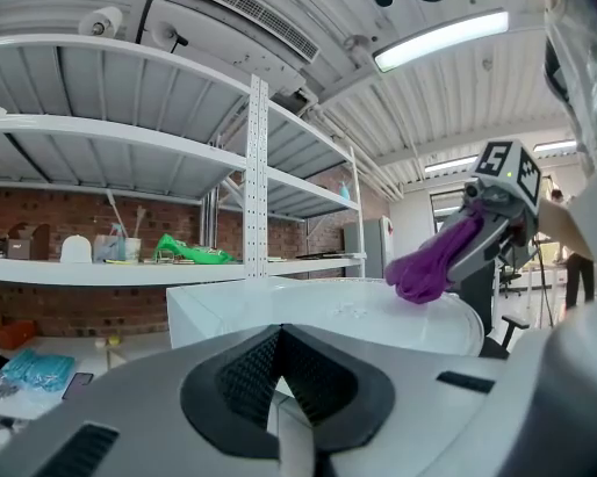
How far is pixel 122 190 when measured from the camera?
0.676 metres

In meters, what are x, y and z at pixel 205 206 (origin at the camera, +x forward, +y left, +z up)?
(1.045, 0.611, 0.218)

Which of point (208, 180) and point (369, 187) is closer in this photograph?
point (208, 180)

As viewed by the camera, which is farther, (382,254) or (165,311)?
(382,254)

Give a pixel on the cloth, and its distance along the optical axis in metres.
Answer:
(436, 266), 0.174 metres

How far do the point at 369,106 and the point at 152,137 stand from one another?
2521 mm

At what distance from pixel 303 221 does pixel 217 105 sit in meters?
1.272

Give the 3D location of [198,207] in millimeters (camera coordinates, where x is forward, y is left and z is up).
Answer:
(1086, 690, 222)

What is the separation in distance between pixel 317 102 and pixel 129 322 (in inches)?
97.02

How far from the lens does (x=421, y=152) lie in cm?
269.8

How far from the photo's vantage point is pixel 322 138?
43.61 inches

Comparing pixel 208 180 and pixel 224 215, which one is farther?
pixel 224 215

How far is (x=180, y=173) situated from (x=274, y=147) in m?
0.774

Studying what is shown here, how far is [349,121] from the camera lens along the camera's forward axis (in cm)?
224.3

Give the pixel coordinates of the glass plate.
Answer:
(372,303)

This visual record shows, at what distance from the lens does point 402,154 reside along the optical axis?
2907 mm

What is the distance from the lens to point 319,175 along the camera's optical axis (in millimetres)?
2283

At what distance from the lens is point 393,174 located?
13.070ft

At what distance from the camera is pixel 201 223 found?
1.029 m
